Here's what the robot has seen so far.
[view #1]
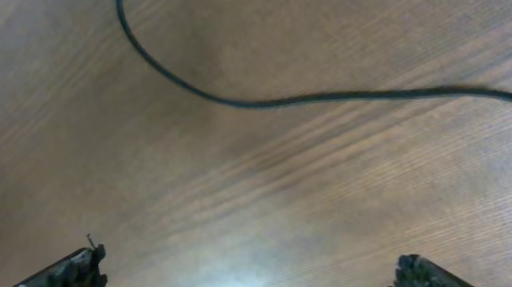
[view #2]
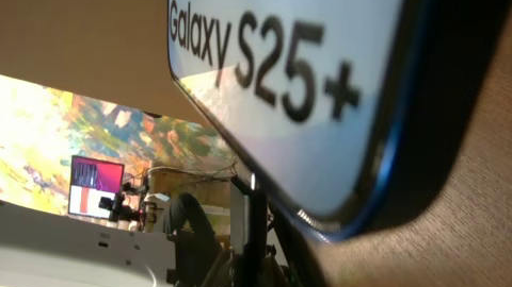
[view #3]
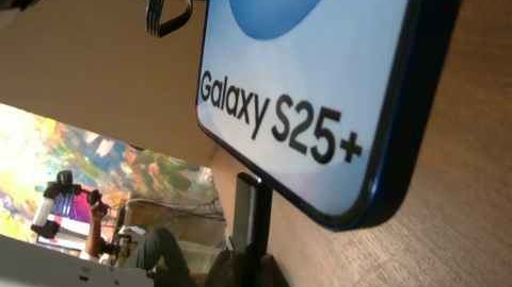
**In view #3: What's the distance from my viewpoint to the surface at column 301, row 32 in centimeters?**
Around 6.0 centimetres

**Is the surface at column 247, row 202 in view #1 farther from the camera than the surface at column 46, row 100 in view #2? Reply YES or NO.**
NO

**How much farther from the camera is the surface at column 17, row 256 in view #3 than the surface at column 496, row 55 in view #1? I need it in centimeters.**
8.3 centimetres

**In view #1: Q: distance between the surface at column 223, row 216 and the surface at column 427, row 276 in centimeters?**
Around 22.2 centimetres

